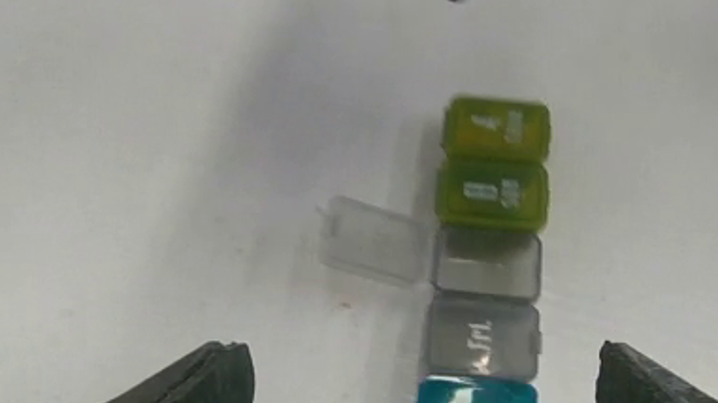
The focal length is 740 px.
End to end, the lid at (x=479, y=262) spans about 0.038 meters.
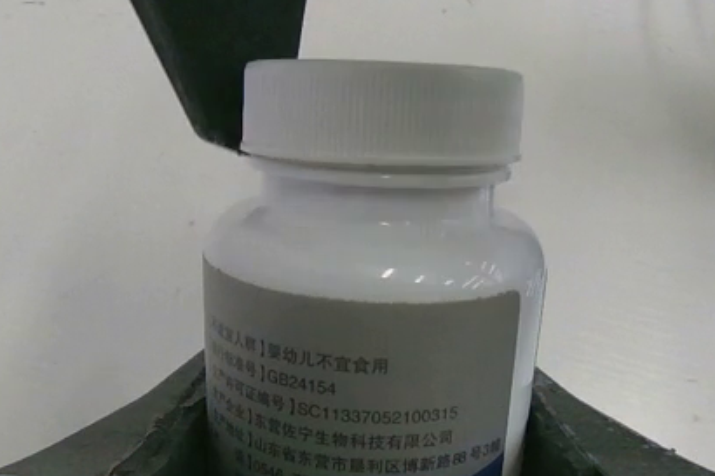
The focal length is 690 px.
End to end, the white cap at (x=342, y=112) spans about 0.036 meters.
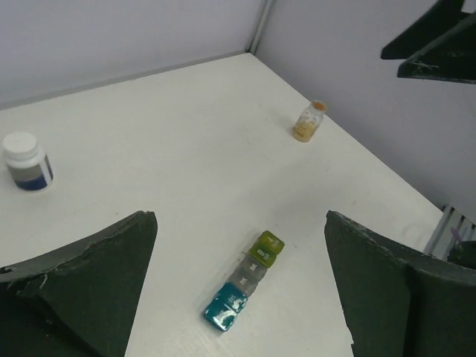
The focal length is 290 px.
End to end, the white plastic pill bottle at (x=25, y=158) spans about 0.090 meters.
